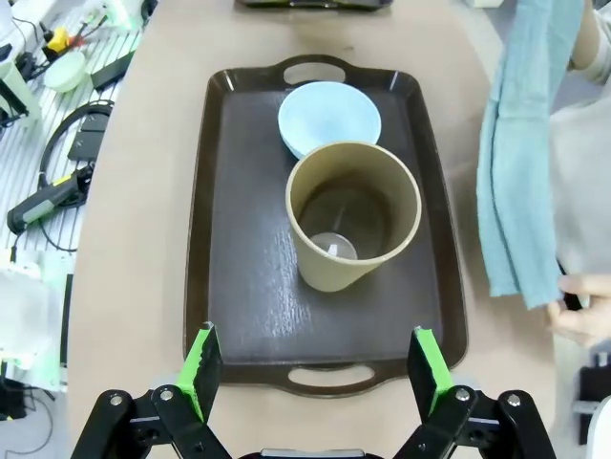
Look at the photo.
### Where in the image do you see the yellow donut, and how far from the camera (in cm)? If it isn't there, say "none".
none

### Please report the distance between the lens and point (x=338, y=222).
35.2 cm

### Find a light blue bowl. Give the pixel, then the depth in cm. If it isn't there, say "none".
(x=329, y=115), 37.0 cm

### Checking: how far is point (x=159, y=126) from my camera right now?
42.1 cm

